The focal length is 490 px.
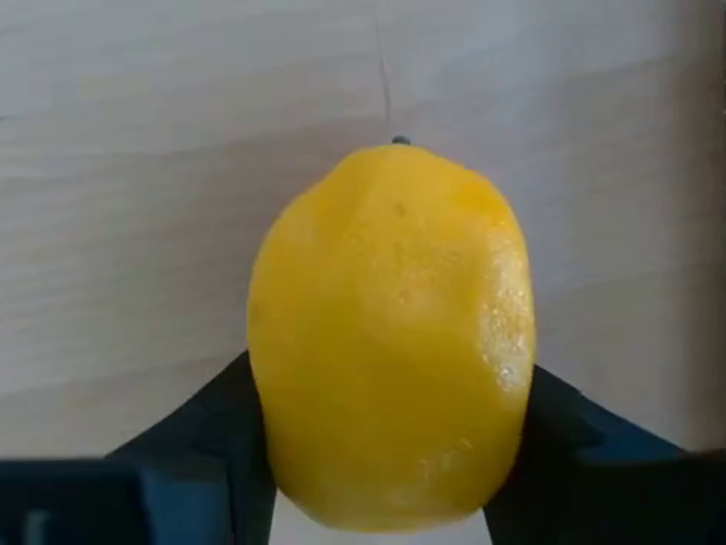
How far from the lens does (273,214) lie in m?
0.106

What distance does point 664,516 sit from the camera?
0.048 meters

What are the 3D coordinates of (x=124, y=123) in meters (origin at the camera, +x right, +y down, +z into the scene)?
(-0.051, -0.032, 0.100)

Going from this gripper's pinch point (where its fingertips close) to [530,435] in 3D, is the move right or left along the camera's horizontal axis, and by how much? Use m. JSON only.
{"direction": "right", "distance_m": 0.024}

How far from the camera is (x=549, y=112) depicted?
0.107m

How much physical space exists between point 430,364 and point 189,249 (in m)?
0.062

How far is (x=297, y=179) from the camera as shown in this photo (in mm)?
105

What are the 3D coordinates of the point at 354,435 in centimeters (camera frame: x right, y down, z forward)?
(-0.1, 2.4, 7.2)

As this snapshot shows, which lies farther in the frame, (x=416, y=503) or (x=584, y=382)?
(x=584, y=382)

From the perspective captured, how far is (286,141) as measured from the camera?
0.339 feet

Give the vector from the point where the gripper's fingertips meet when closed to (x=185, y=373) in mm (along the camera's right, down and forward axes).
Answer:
(-42, 6, 1)

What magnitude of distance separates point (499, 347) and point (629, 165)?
0.209ft

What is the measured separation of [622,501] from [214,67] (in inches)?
3.95

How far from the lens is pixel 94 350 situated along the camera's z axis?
10.8cm

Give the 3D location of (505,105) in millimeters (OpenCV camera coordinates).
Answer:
(30, -36, 106)

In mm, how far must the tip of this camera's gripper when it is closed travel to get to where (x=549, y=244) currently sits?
48

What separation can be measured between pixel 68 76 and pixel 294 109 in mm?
48

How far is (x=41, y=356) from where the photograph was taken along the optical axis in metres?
0.107

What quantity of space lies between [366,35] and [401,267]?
2.24 inches

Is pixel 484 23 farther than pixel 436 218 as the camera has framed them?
Yes

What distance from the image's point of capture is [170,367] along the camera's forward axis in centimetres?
11.0

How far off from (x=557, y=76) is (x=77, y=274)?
11.4 cm

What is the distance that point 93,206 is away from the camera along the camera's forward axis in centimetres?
10.2
